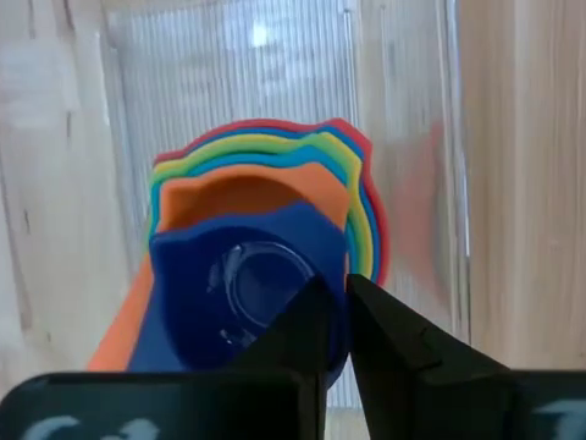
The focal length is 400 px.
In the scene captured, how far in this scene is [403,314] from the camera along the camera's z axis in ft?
0.258

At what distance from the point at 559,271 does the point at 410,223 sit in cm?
6.9

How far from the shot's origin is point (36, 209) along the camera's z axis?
0.215 meters

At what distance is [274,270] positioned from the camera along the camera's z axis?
115mm

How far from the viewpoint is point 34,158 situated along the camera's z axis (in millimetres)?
212

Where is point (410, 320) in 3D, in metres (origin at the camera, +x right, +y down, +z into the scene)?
(0.023, 0.019, 0.075)

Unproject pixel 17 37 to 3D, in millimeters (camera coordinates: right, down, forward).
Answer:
(-143, -95, 206)

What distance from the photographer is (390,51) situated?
176 millimetres

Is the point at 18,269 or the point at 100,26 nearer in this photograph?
the point at 100,26

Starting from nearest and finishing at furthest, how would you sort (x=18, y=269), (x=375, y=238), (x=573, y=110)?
(x=375, y=238) < (x=573, y=110) < (x=18, y=269)

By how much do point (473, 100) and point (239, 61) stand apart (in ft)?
0.354

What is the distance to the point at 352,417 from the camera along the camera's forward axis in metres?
0.197

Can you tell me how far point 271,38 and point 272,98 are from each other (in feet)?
0.089

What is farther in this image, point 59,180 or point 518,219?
point 59,180

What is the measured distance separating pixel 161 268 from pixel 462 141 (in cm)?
13.8

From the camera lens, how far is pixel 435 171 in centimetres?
17.9

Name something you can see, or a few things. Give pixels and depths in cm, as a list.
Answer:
- dark blue cup (241, 300): 11.7 cm

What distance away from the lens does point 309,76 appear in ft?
0.601
